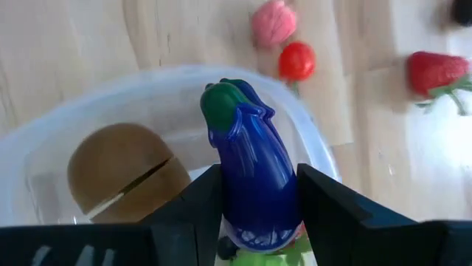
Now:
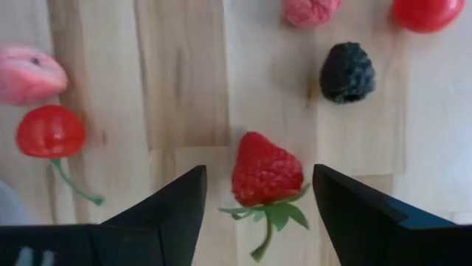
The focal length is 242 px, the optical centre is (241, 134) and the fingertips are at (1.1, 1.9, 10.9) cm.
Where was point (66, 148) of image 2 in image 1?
[308, 71]
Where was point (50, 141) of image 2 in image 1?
[302, 66]
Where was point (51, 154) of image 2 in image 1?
[300, 75]
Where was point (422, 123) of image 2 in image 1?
out of view
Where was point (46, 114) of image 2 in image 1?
[299, 47]
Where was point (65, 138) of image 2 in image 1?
[310, 64]
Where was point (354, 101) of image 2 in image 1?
out of view
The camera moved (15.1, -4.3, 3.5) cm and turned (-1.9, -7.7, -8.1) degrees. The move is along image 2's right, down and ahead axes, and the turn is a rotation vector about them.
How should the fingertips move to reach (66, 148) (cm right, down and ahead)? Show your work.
Same point in image 1: (308, 71)
Lens distortion: small
With the camera's turn undone = (308, 71) rotated by (1.9, 7.7, 8.1) degrees = (355, 72)
Parallax in x = 355 - 66 = 289 px
Pixels from centre = 355 - 241 = 114 px
Depth = (focal length * move right - pixels from centre * move ahead) / parallax = (242 * 15.1 - 114 * 3.5) / 289 = (3654.2 - 399) / 289 = 3255.2 / 289 = 11.3 cm
Right of the camera = (x - centre x) * depth / focal length = (66 - 241) * 11.3 / 242 = -8.2 cm
Down from the camera = (y - centre y) * depth / focal length = (148 - 134) * 11.3 / 242 = 0.7 cm
Offset = (right, down, depth) - fingertips = (-8.2, 0.7, 11.3) - (1.1, 1.9, 10.9) = (-9.3, -1.2, 0.4) cm
Between the fingers? no
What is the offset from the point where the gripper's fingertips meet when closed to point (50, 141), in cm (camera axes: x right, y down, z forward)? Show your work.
Same point in image 1: (302, 66)
Lens distortion: small
With the camera's turn undone = (302, 66) rotated by (1.9, 7.7, 8.1) degrees = (349, 66)
Parallax in x = 349 - 50 = 299 px
Pixels from centre = 349 - 241 = 108 px
Depth = (focal length * move right - pixels from centre * move ahead) / parallax = (242 * 15.1 - 108 * 3.5) / 299 = (3654.2 - 378) / 299 = 3276.2 / 299 = 11.0 cm
Right of the camera = (x - centre x) * depth / focal length = (50 - 241) * 11.0 / 242 = -8.7 cm
Down from the camera = (y - centre y) * depth / focal length = (141 - 134) * 11.0 / 242 = 0.3 cm
Offset = (right, down, depth) - fingertips = (-8.7, 0.3, 11.0) - (1.1, 1.9, 10.9) = (-9.8, -1.6, 0.1) cm
Between the fingers? no
